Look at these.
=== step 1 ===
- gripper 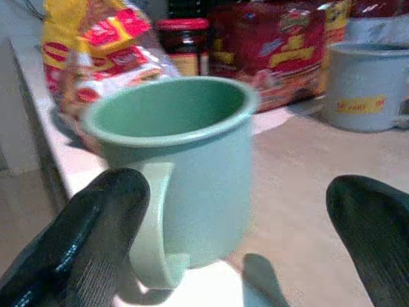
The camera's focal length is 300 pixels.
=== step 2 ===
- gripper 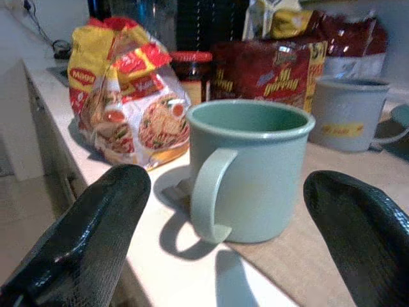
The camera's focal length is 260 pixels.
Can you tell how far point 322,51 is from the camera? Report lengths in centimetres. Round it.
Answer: 41 cm.
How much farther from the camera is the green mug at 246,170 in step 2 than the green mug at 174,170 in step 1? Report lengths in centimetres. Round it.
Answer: 3 cm.
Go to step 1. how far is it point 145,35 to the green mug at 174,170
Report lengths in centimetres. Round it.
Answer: 21 cm.
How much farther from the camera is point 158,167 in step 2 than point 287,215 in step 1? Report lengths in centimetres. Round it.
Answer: 8 cm.
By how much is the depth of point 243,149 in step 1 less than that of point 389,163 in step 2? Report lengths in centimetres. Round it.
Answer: 15 cm.
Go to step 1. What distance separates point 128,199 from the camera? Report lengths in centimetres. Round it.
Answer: 9 cm.
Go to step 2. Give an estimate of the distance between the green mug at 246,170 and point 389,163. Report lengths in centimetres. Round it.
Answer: 23 cm.
